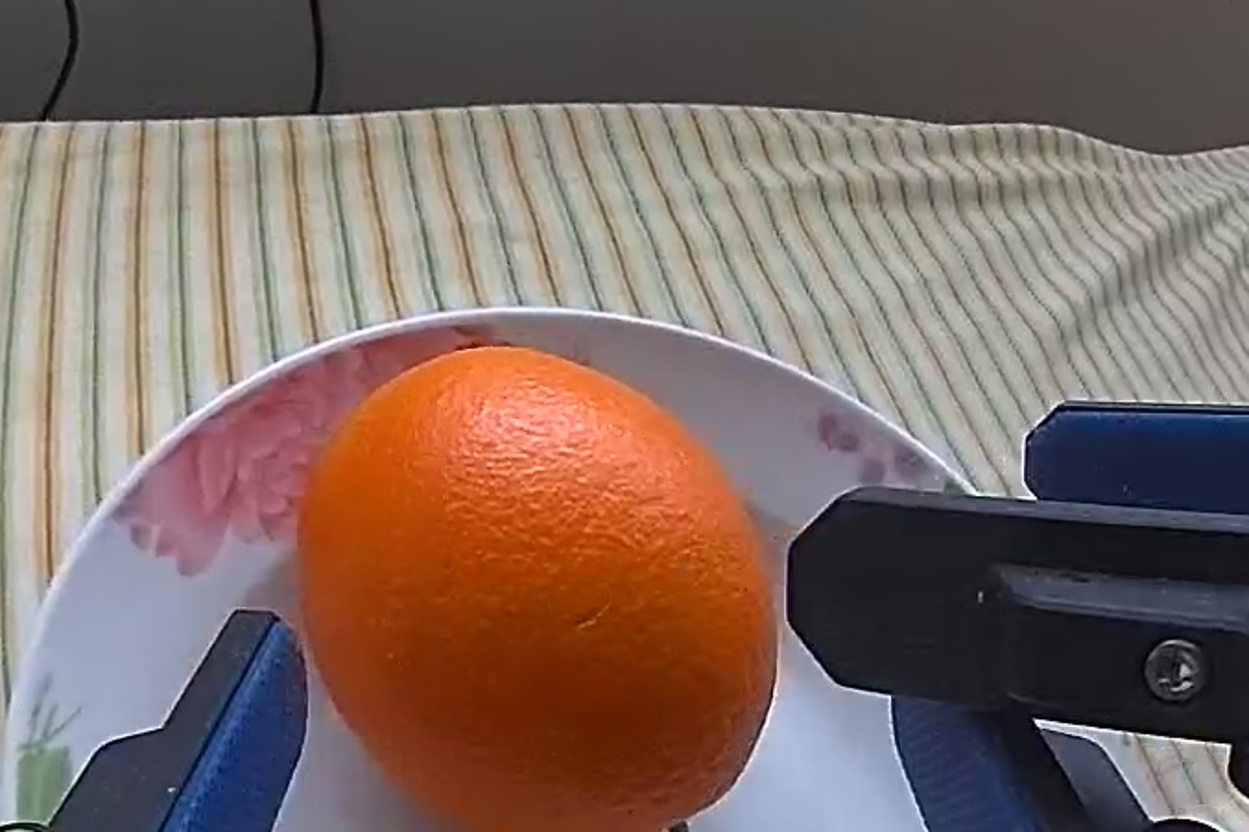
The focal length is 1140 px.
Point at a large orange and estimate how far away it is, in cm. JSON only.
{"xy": [534, 587], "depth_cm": 13.2}
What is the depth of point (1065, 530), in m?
0.088
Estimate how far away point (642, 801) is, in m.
0.137
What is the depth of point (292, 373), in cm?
18.8
